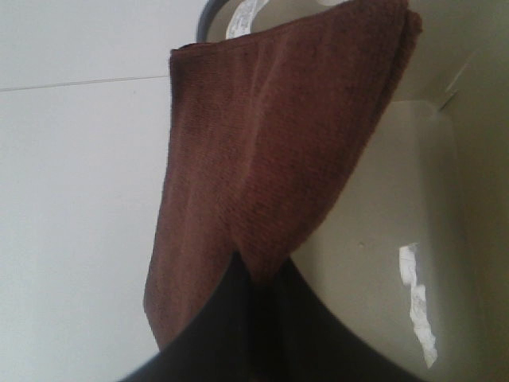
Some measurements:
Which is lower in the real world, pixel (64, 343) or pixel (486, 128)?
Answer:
pixel (64, 343)
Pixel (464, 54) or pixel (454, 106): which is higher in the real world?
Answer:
pixel (464, 54)
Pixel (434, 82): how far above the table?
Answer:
approx. 2.9 cm
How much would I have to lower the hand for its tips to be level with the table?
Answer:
approx. 31.5 cm
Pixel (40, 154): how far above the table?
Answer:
approx. 0.0 cm
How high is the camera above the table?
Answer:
approx. 43.8 cm
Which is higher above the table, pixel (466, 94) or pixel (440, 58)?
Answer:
pixel (440, 58)
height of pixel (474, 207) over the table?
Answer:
approx. 1.5 cm
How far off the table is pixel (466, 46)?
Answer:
approx. 8.4 cm
